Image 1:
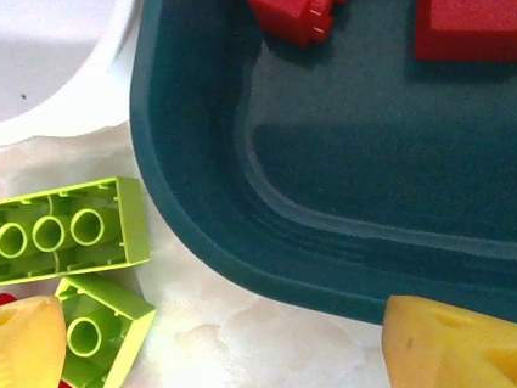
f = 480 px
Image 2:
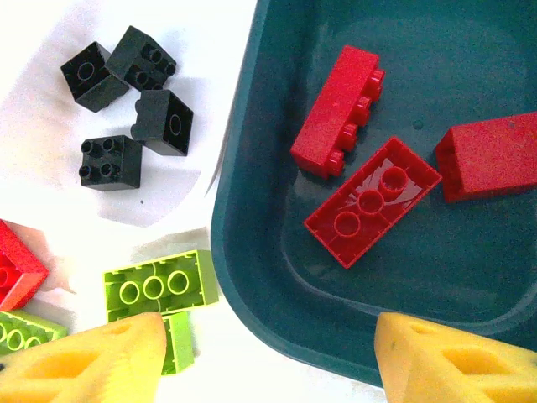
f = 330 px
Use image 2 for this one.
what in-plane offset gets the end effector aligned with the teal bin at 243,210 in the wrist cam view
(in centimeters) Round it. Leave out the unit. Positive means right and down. [-1, -1]
